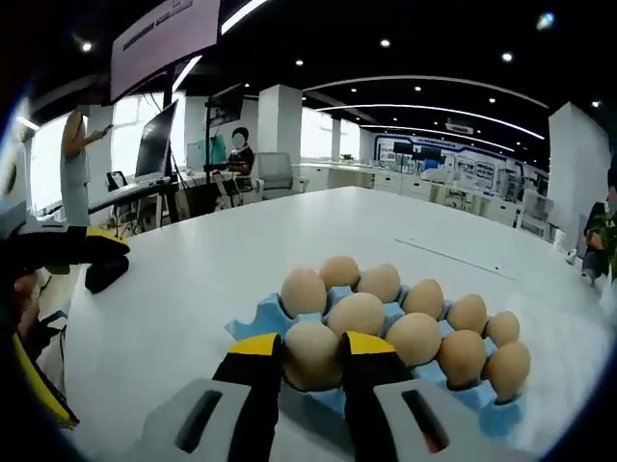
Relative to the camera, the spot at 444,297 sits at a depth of 21.9 cm.
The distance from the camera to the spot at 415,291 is 16.0 cm.
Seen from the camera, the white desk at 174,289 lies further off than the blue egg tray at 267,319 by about 5.6 cm.
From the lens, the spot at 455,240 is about 41.3 cm away.
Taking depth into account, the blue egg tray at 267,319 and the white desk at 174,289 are 15.3 cm apart.
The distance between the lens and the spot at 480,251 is 35.3 cm.
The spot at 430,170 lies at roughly 222.4 cm from the camera.
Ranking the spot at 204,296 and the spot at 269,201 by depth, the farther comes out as the spot at 269,201.
